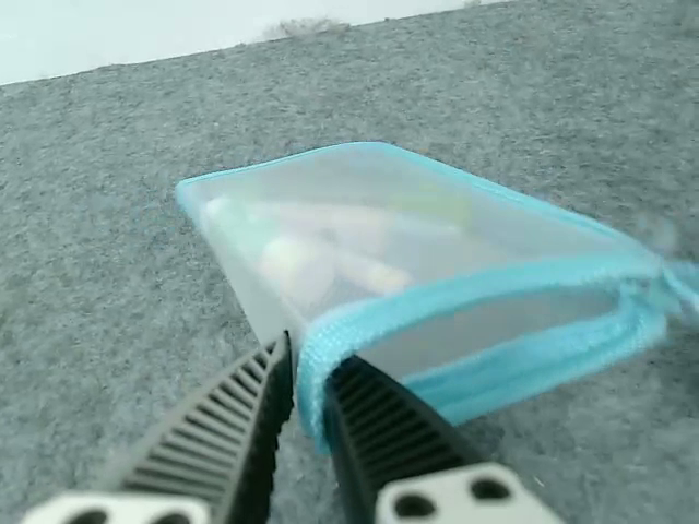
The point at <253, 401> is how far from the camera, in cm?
10.1 cm

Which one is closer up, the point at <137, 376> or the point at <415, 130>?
The point at <137, 376>

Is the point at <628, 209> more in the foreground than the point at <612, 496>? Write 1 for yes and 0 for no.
0

